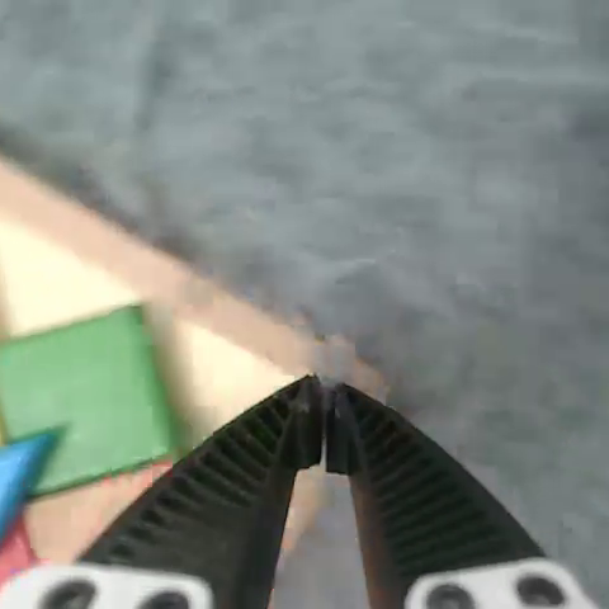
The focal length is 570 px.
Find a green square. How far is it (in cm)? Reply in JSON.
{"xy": [83, 393], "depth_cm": 13.4}
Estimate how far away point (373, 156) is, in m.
0.143
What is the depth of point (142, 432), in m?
0.134
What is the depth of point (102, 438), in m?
0.134
